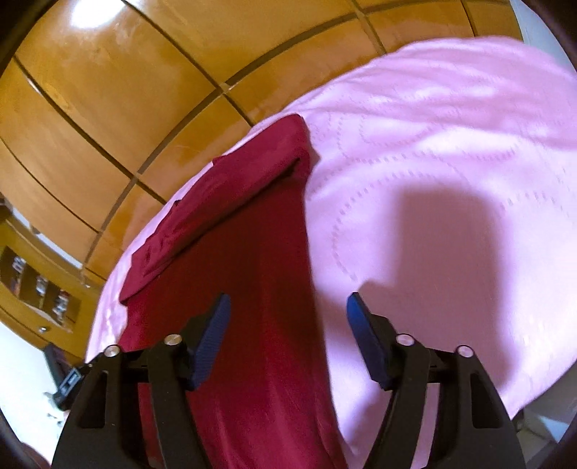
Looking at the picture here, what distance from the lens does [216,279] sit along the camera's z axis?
218mm

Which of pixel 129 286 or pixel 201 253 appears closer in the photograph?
pixel 201 253

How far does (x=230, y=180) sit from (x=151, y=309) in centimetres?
22.7

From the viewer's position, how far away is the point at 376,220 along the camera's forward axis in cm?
14.8

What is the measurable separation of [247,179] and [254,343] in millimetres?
199

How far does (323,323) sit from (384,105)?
0.285 meters

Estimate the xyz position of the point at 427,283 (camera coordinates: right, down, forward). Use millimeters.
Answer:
(81, 24, 108)

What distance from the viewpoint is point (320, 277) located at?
155 millimetres

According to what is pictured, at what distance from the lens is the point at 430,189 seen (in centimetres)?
13.2

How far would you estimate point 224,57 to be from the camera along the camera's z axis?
1.208 ft

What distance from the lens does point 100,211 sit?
0.622 meters

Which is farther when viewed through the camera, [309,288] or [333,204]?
[333,204]

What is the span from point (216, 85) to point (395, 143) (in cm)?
46.2

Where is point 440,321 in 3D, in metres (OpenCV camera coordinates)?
(0.083, 0.043, 0.093)

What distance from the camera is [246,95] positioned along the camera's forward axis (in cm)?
45.2

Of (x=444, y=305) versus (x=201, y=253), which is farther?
(x=201, y=253)

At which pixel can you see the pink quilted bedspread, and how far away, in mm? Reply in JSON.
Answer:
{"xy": [433, 152], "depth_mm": 144}

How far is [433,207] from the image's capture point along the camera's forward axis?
0.126 meters
